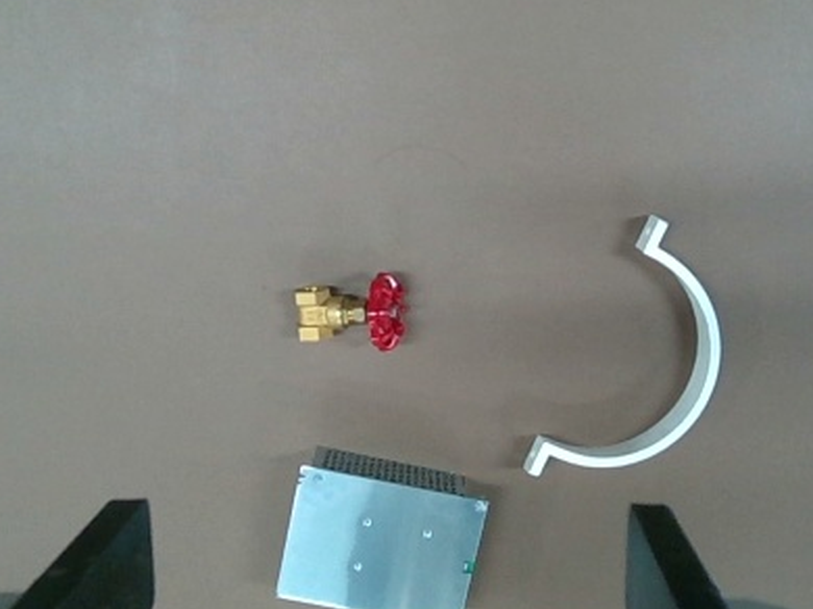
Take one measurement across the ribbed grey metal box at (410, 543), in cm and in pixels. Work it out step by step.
Real size ≈ 12.9 cm
Edge pixels: (290, 520), (476, 557)
Size in the image = sqrt((476 - 290)^2 + (557 - 520)^2) = 190 px
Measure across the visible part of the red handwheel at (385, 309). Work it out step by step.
Real size ≈ 5.1 cm
Edge pixels: (385, 274), (385, 351)
Size in the image = 351 - 274 = 77 px
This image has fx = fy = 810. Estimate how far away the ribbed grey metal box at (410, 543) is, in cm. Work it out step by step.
Distance from the camera = focal length * real size / size in the image = 810 * 12.9 / 190 = 55.0 cm
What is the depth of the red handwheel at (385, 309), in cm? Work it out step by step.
Distance from the camera = focal length * real size / size in the image = 810 * 5.1 / 77 = 53.6 cm
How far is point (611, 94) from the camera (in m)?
0.554
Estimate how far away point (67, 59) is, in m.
0.542
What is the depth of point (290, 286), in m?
0.565
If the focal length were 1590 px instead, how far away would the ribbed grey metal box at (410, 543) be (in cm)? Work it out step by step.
Distance from the camera = focal length * real size / size in the image = 1590 * 12.9 / 190 = 108.0 cm
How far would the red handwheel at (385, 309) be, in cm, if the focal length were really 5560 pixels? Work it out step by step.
Distance from the camera = focal length * real size / size in the image = 5560 * 5.1 / 77 = 368.3 cm
